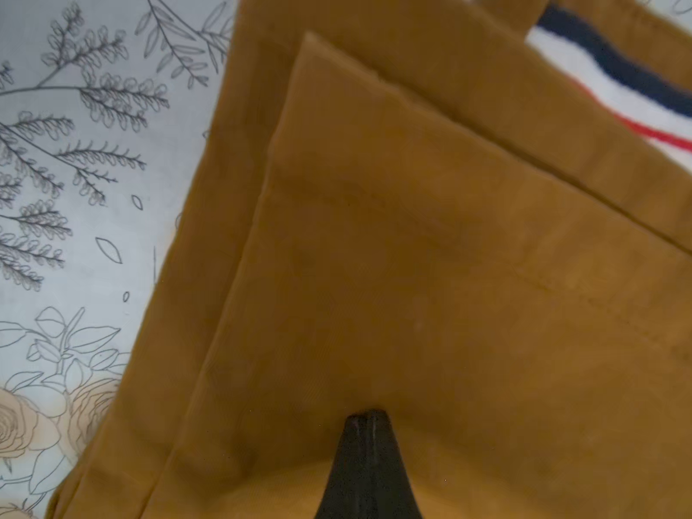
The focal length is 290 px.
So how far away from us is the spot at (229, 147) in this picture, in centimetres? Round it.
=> Approx. 9 cm
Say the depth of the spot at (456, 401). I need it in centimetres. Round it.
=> Approx. 10 cm
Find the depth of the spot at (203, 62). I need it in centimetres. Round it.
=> Approx. 9 cm
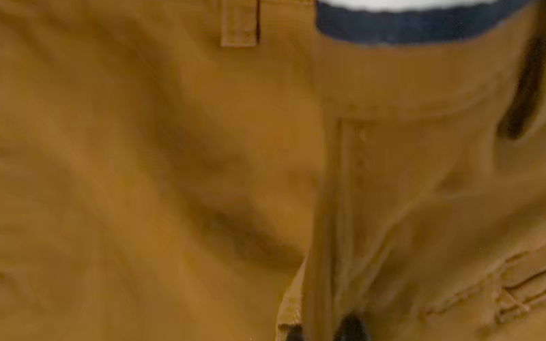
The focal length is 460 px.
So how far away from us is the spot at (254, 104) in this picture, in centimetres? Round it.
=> Approx. 16 cm
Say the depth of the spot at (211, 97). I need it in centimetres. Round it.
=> Approx. 16 cm
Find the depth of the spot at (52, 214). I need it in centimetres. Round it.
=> Approx. 19 cm
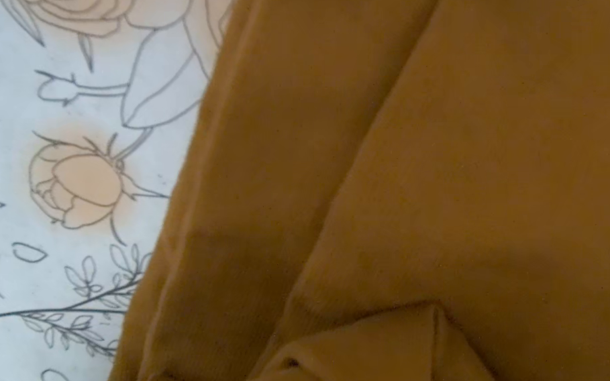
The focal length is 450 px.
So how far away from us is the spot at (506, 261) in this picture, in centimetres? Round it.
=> Approx. 7 cm
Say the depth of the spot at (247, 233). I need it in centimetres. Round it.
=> Approx. 9 cm
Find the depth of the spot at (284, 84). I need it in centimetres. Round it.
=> Approx. 8 cm
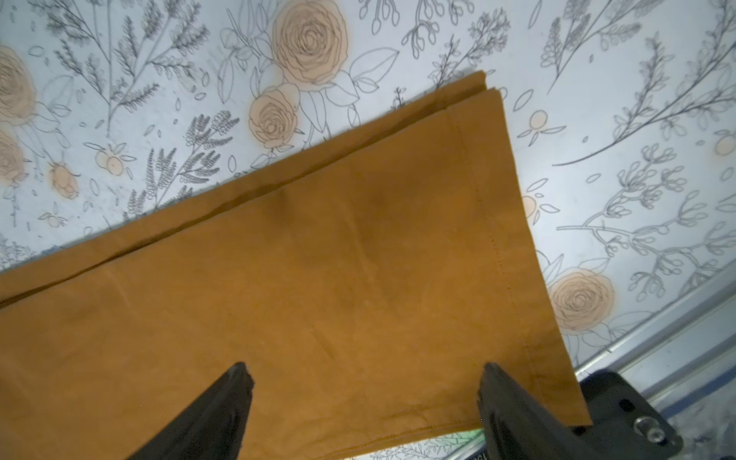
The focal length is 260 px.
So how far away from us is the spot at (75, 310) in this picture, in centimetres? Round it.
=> Approx. 18 cm
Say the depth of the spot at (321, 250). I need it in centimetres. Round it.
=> Approx. 16 cm
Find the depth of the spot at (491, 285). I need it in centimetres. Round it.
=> Approx. 15 cm
